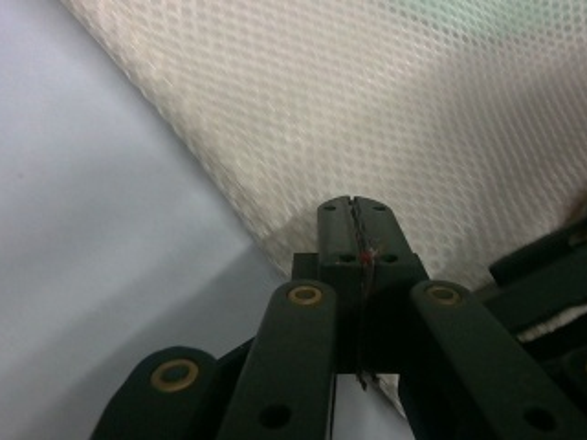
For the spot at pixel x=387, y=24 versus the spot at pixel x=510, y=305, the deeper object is the spot at pixel x=387, y=24.
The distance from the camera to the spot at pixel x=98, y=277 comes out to 0.097 meters.
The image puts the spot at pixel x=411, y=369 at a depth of 0.069 meters.
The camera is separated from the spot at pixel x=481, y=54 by 0.142 meters.
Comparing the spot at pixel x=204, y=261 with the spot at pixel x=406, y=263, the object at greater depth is the spot at pixel x=204, y=261.
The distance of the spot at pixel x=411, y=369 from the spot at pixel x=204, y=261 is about 0.058 meters.
